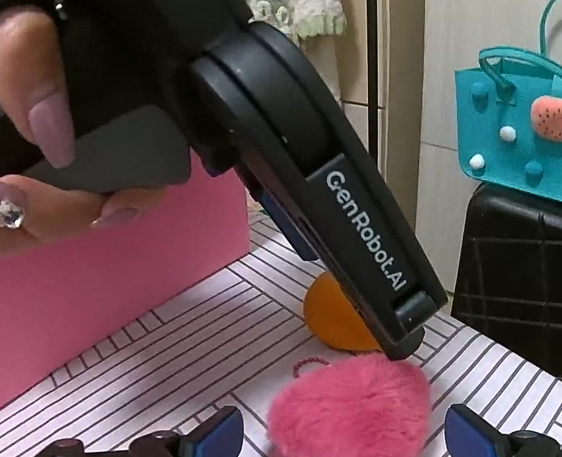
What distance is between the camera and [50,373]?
222 millimetres

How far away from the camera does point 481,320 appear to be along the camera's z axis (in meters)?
0.748

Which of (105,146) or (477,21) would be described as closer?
(105,146)

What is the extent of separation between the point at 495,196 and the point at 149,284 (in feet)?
1.980

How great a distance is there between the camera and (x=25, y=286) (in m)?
0.200

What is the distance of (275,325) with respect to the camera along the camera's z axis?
24.2 centimetres

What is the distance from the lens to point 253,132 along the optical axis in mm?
82

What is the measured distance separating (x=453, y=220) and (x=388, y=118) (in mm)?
339

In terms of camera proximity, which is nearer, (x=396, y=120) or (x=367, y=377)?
(x=367, y=377)

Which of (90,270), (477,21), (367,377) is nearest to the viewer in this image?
(367,377)

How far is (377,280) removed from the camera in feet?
0.312

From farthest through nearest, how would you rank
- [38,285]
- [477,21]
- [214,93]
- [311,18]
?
[311,18] > [477,21] > [38,285] > [214,93]

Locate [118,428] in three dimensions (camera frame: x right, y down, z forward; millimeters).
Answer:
(-81, 91, 187)

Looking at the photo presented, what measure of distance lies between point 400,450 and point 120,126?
13.4 centimetres

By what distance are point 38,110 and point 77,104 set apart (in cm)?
1.2

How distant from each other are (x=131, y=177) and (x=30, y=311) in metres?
0.135

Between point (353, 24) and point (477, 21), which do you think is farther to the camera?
point (353, 24)

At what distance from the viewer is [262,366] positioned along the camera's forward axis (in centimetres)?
21.5

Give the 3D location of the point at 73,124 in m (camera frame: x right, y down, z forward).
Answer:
(-0.051, -0.027, 0.100)

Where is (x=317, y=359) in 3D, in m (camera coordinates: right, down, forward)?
(0.018, 0.065, 0.214)

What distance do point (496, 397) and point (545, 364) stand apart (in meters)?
0.649

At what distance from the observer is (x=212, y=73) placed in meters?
0.082

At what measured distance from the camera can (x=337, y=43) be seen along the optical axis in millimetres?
1134
